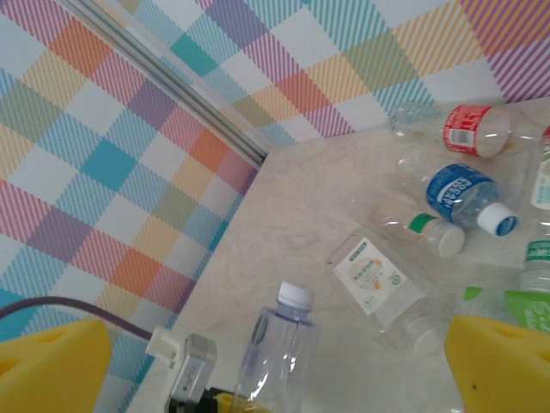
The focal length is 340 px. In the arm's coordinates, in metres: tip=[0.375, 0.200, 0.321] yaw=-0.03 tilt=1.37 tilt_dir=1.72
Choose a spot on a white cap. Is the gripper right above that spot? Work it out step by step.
White cap: at (295, 295)
Spot straight below the gripper: below the picture
Gap right in the picture ≈ -0.104 m
Gap up in the picture ≈ 0.132 m
Picture right, in the arm's axes = (cos(yaw), sin(yaw)) = (cos(-0.03), sin(-0.03)) = (1.000, -0.030)
Picture up, in the arm's axes = (-sin(yaw), cos(yaw)) = (0.030, 1.000)
Move = gap right × picture right + gap up × picture up = -0.104 × (1.000, -0.030) + 0.132 × (0.030, 1.000) = (-0.100, 0.135) m
Target = tip + move = (0.375, 0.200) + (-0.100, 0.135) = (0.275, 0.335) m
Length of the move = √((-0.100)² + 0.135²) = 0.168 m
Lined up (within 0.02 m)? 0.168 ≥ 0.02, so no
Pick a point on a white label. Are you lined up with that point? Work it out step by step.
White label: at (374, 275)
Spot straight below the gripper: below the picture
Gap right in the picture ≈ -0.067 m
Gap up in the picture ≈ 0.195 m
Picture right, in the arm's axes = (cos(yaw), sin(yaw)) = (cos(-0.03), sin(-0.03)) = (1.000, -0.030)
Picture up, in the arm's axes = (-sin(yaw), cos(yaw)) = (0.030, 1.000)
Move = gap right × picture right + gap up × picture up = -0.067 × (1.000, -0.030) + 0.195 × (0.030, 1.000) = (-0.061, 0.197) m
Target = tip + move = (0.375, 0.200) + (-0.061, 0.197) = (0.314, 0.397) m
Length of the move = √((-0.061)² + 0.197²) = 0.206 m
Lined up (within 0.02 m)? 0.206 ≥ 0.02, so no
